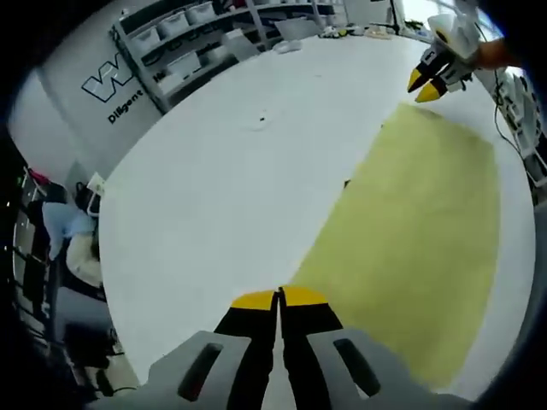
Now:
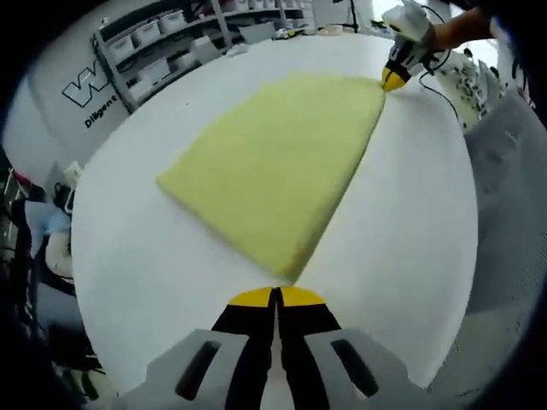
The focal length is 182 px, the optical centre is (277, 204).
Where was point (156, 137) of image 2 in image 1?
[223, 173]
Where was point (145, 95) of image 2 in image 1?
[175, 89]
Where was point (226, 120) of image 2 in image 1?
[363, 180]
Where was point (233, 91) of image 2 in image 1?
[333, 113]
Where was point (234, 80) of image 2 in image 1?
[318, 91]
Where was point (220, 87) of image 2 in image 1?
[303, 99]
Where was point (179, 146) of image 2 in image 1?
[284, 211]
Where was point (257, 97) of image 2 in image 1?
[386, 142]
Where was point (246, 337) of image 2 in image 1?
on the gripper
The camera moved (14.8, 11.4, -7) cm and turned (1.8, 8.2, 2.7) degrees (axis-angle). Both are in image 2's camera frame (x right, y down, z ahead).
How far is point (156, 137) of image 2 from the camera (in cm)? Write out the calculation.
Same point in image 1: (223, 173)
Lens distortion: too large to triangulate
Depth by eye: about 32.0 cm
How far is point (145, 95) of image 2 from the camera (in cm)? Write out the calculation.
Same point in image 1: (175, 89)
Lens distortion: too large to triangulate
Depth by eye: about 126.2 cm
